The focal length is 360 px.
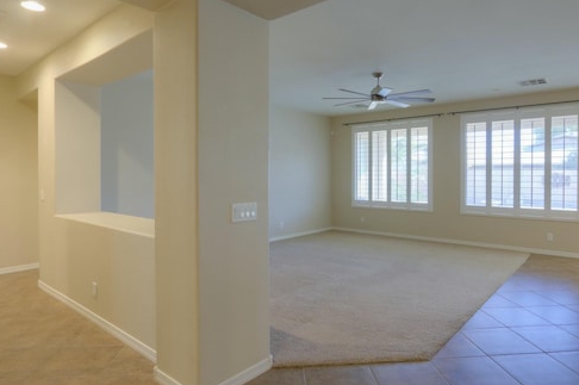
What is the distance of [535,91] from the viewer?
221 inches

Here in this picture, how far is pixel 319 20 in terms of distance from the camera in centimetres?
318

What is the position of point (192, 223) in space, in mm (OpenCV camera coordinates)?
(-556, 178, 2128)

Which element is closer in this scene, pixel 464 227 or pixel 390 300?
pixel 390 300

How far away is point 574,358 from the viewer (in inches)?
99.7

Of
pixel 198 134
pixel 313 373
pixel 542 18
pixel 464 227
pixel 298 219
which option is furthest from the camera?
pixel 298 219

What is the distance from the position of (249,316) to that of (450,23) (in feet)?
9.81

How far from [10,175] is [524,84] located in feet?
24.7

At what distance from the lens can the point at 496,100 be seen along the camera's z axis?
610cm

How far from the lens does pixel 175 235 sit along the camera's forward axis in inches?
88.6

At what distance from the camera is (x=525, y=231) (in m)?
5.93

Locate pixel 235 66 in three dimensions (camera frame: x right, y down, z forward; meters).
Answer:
(-0.33, -0.79, 2.25)

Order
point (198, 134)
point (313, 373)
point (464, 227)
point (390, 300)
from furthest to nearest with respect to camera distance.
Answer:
point (464, 227)
point (390, 300)
point (313, 373)
point (198, 134)

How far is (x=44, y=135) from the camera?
14.1 feet

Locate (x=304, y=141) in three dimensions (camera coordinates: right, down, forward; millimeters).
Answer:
(345, -1134, 7898)

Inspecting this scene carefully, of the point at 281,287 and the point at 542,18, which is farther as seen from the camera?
the point at 281,287

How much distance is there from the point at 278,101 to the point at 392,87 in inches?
89.8

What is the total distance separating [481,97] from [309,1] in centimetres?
519

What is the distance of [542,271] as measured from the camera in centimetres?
480

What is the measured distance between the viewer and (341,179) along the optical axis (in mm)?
8484

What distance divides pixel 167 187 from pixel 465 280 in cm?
384

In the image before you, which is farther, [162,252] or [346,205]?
[346,205]

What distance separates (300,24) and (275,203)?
14.4 ft
